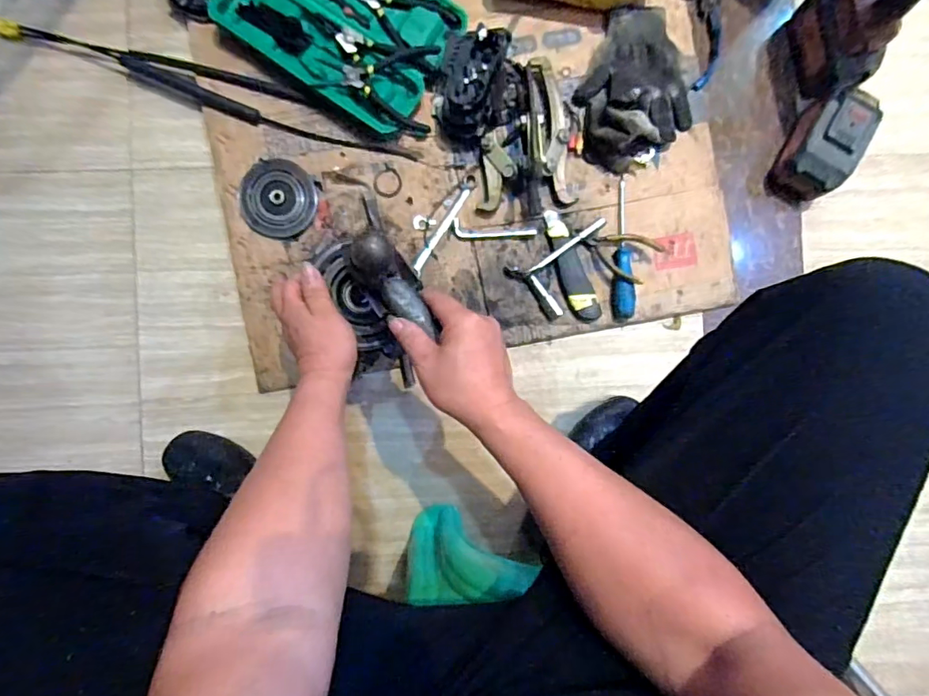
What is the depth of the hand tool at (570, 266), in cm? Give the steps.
Opposite edges: (596, 219), (592, 322)
Real size across the line of sight ≈ 14.2 cm
Size in the image = √((596 - 592)² + (322 - 219)²) = 103 px
Focal length ≈ 510 px
Distance = focal length × real size / size in the image = 510 × 14.2 / 103 = 70.3 cm
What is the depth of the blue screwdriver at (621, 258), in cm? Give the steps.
Opposite edges: (623, 176), (623, 323)
Real size across the line of sight ≈ 20.2 cm
Size in the image = 323 - 176 = 147 px
Distance = focal length × real size / size in the image = 510 × 20.2 / 147 = 70.1 cm
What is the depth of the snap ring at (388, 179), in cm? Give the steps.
Opposite edges: (388, 163), (388, 198)
Real size across the line of sight ≈ 4.9 cm
Size in the image = 198 - 163 = 35 px
Distance = focal length × real size / size in the image = 510 × 4.9 / 35 = 71.4 cm
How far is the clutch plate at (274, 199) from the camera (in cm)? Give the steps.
Opposite edges: (278, 158), (278, 241)
Real size across the line of sight ≈ 11.4 cm
Size in the image = 241 - 158 = 83 px
Distance = focal length × real size / size in the image = 510 × 11.4 / 83 = 70.0 cm
